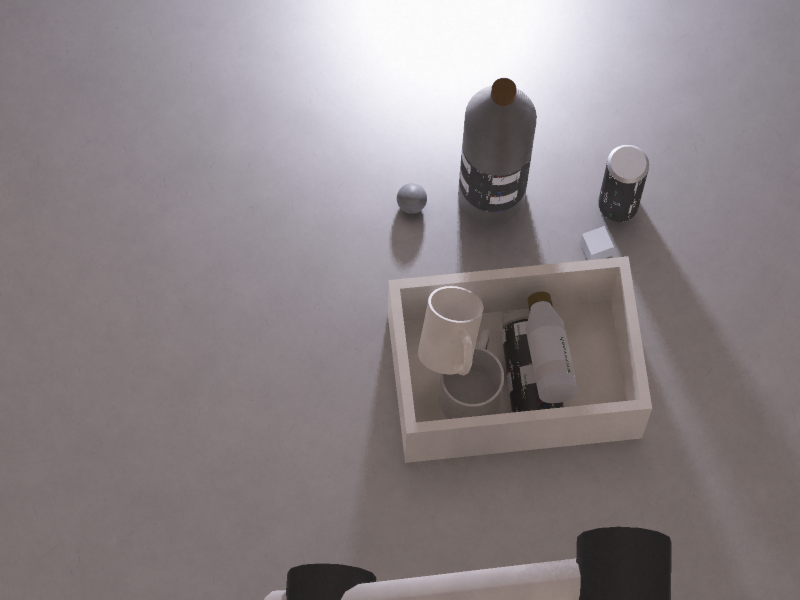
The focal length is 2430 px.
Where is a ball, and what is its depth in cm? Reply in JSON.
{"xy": [411, 198], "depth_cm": 313.3}
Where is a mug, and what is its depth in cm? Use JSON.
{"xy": [450, 330], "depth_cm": 291.9}
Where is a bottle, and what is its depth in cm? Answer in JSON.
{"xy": [549, 351], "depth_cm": 297.1}
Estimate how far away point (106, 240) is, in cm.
314.8
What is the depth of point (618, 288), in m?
3.045
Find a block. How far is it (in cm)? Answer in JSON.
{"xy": [597, 244], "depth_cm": 312.0}
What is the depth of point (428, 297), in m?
3.040
